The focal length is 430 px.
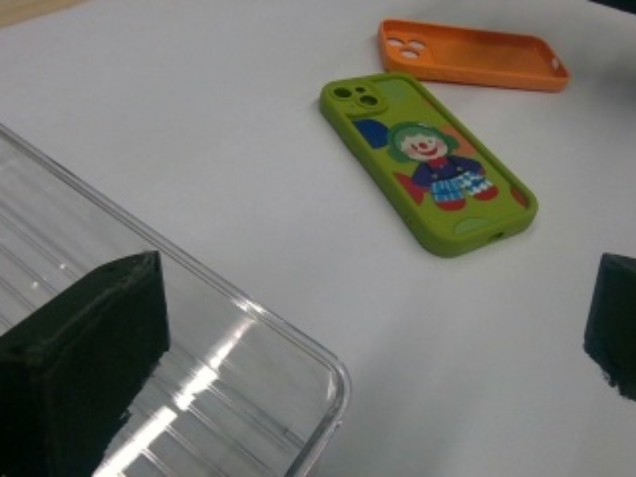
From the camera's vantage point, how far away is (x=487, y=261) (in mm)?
224

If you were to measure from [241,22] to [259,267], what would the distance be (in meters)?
0.251

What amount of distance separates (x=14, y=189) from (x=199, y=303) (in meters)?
0.123

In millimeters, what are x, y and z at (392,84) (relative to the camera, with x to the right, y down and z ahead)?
(53, -110, 305)

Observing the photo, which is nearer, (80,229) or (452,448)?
(452,448)

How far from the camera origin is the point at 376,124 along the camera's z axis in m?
0.272

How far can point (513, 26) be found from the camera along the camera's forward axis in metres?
0.407

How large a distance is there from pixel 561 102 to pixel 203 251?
296 mm

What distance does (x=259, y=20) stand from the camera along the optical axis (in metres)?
0.368

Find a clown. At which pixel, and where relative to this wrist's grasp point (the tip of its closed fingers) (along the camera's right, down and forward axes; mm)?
(428, 165), offset (50, -50, 138)

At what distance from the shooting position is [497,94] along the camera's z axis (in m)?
0.329

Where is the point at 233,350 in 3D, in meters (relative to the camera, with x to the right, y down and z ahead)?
(-0.035, 0.047, 0.182)

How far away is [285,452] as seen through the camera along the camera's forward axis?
0.159 m

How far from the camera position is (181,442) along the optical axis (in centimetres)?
15.8

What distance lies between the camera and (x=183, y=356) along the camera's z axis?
17.9 cm

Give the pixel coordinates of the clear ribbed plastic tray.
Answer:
(26,247)

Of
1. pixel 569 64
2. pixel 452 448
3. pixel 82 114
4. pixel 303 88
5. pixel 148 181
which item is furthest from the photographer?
pixel 569 64

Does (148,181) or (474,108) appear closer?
(148,181)

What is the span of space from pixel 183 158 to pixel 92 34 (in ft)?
0.535
